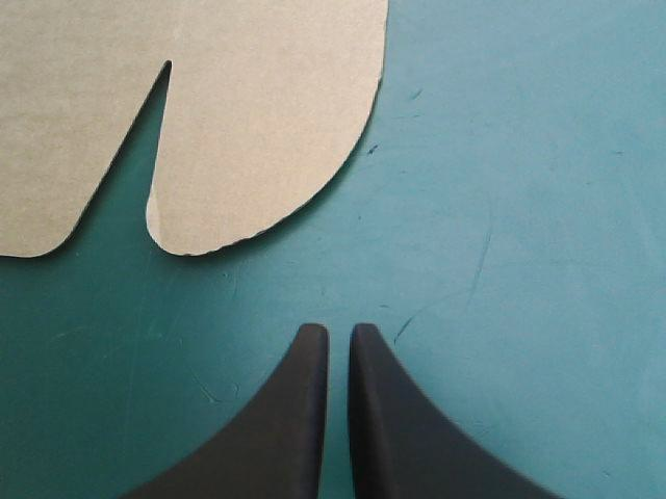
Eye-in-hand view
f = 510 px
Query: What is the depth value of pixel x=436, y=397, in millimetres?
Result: about 185 millimetres
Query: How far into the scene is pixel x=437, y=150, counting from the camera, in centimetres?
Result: about 21.0 centimetres
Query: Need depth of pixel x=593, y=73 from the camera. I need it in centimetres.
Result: about 20.9 centimetres
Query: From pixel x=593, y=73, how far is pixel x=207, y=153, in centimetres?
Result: about 16.2 centimetres
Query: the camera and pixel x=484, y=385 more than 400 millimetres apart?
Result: nope
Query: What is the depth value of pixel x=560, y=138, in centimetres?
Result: about 20.4 centimetres
